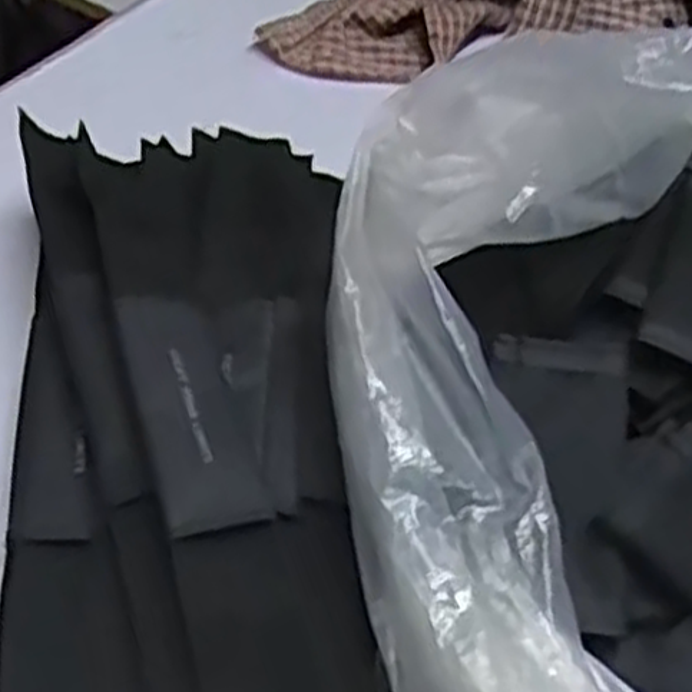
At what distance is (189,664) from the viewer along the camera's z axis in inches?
14.19

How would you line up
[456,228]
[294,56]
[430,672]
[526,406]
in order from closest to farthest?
[430,672]
[526,406]
[456,228]
[294,56]

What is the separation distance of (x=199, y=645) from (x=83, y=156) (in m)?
0.236

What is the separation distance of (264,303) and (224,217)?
2.46 inches

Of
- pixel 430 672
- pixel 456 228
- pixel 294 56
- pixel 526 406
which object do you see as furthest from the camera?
pixel 294 56

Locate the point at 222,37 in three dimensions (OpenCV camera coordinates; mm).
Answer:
(-75, -187, 651)

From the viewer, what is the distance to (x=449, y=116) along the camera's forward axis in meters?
0.419

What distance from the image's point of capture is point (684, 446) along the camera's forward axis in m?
0.392

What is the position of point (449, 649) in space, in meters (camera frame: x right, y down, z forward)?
(0.032, 0.095, 0.348)

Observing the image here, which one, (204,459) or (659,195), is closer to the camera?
(204,459)

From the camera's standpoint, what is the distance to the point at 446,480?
37.6 centimetres

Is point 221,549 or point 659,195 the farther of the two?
point 659,195

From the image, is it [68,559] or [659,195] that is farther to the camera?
[659,195]

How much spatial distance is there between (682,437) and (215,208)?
222 mm

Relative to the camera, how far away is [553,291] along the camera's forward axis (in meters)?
0.448

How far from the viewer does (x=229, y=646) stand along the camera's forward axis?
0.362 m

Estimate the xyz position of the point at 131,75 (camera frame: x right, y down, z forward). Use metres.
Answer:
(-0.127, -0.160, 0.632)

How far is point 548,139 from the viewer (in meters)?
0.428

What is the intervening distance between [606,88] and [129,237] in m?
0.198

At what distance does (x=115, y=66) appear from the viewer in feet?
2.039

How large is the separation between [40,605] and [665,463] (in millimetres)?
224

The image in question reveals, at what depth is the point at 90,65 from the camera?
615 millimetres

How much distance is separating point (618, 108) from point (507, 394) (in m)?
0.118
